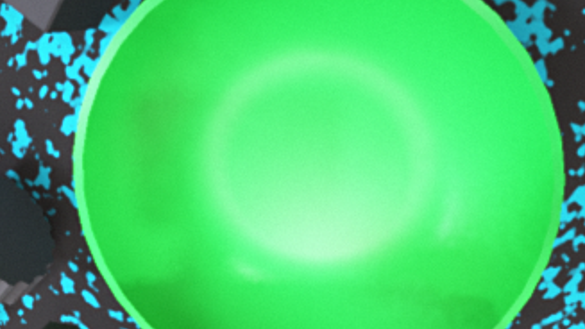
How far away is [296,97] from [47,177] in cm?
10.2

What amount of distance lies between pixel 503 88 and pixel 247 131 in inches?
3.05

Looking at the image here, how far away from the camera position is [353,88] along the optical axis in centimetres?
14.7

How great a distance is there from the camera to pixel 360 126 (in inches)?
5.88

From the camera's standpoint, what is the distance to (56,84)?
0.538 ft

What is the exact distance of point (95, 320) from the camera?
192 mm

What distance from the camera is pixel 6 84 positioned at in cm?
16.7

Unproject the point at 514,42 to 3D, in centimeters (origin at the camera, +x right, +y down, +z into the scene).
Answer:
(5.3, -3.0, 10.8)

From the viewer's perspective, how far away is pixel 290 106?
0.15 m

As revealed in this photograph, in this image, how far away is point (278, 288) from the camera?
0.17 m

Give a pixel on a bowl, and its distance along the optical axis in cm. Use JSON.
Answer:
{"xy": [319, 170], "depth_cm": 15.5}

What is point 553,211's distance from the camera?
0.389ft

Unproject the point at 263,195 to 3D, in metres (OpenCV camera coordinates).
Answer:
(-0.009, 0.010, 0.160)
